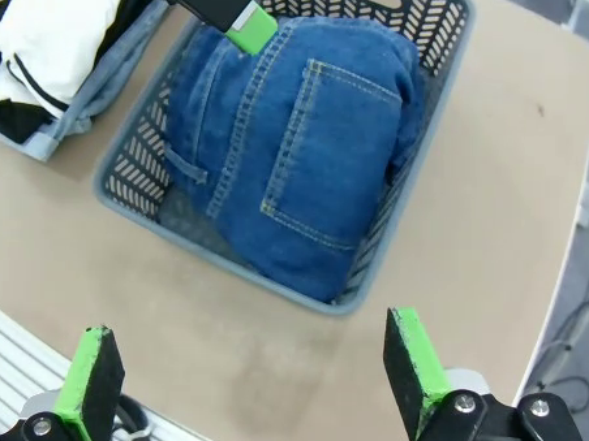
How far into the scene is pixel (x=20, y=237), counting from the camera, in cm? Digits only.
46

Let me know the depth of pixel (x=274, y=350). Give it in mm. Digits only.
430

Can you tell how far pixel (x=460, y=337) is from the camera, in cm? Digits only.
43

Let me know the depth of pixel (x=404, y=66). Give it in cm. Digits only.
35

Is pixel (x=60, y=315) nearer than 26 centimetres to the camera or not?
no

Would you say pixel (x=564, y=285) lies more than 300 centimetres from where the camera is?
no

